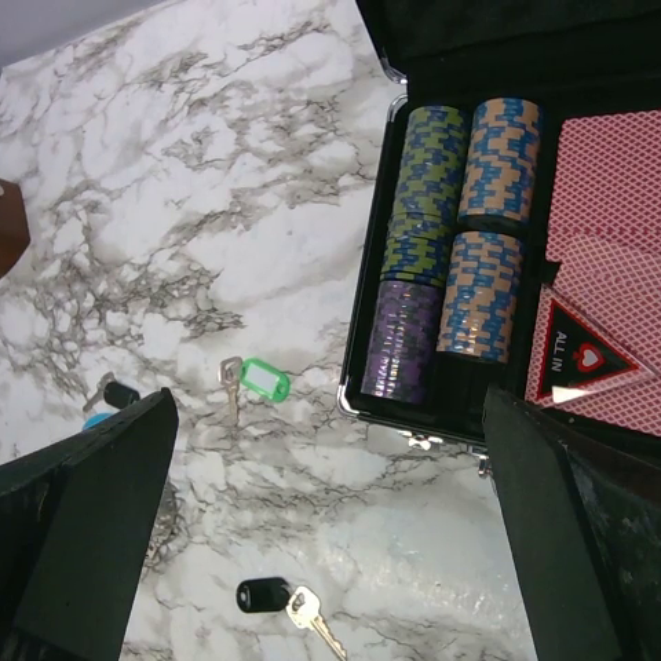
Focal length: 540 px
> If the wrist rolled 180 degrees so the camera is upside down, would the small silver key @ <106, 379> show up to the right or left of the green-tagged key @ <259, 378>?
right
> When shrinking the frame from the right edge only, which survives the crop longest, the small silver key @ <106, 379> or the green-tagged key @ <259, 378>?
the small silver key
